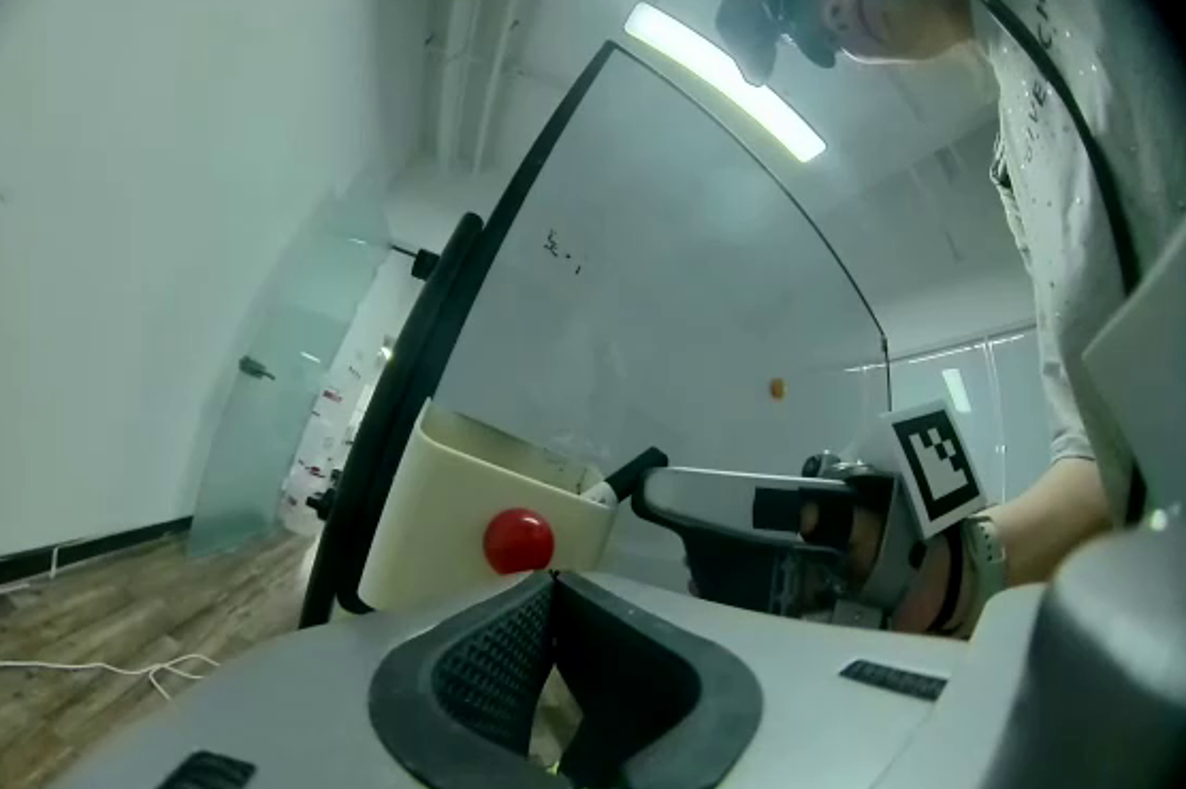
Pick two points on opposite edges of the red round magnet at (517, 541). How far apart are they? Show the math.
True size ≈ 3.1 cm
Edge pixels: (483, 541), (553, 541)
Size in the image = 553 - 483 = 70 px
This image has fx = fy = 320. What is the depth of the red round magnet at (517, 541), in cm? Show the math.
Distance = focal length * true size / size in the image = 320 * 3.1 / 70 = 14.2 cm
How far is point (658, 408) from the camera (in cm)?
33.2
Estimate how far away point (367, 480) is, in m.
0.21
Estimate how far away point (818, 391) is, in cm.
52.1
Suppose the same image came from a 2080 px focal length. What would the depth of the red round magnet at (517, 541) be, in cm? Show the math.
Distance = focal length * true size / size in the image = 2080 * 3.1 / 70 = 92.1 cm
